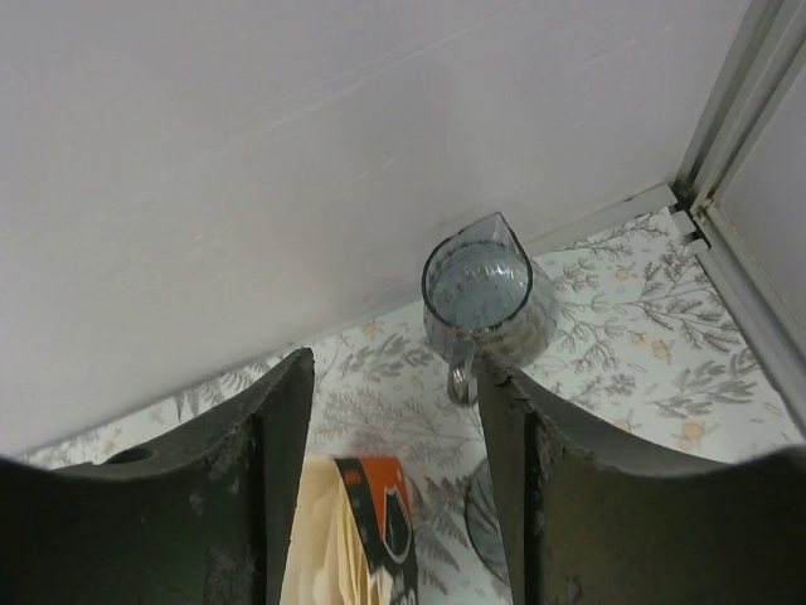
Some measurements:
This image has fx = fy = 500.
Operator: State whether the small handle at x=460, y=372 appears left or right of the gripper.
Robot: Right
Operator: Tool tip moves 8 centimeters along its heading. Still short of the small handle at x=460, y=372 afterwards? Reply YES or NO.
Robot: YES
